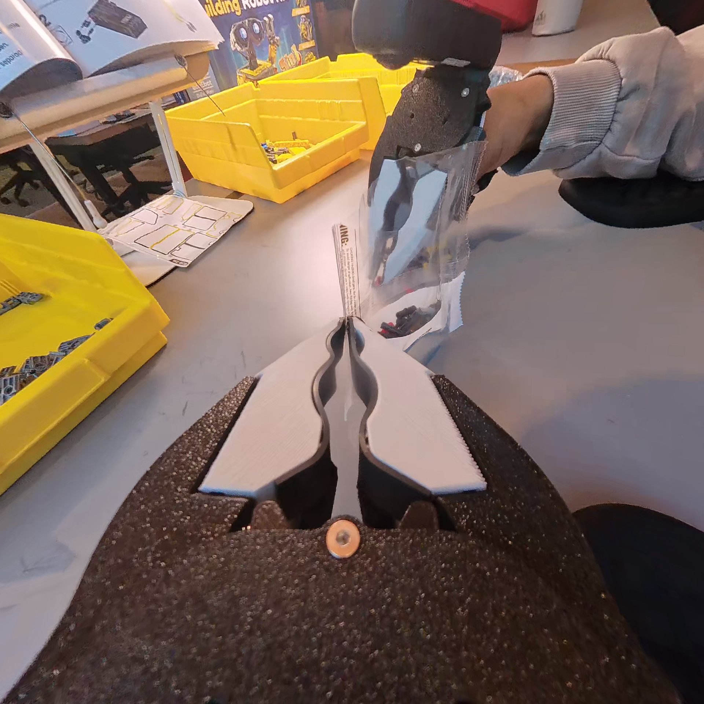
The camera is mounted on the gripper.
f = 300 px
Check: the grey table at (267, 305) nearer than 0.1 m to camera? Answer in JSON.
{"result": false}

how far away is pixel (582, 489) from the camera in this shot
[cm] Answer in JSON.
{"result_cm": 15.8}

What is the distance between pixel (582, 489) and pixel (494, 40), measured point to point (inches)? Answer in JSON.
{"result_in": 11.6}

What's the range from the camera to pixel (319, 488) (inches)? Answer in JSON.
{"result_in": 2.9}

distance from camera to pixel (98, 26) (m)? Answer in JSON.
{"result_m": 0.270}

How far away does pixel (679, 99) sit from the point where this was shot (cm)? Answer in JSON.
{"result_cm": 24.0}

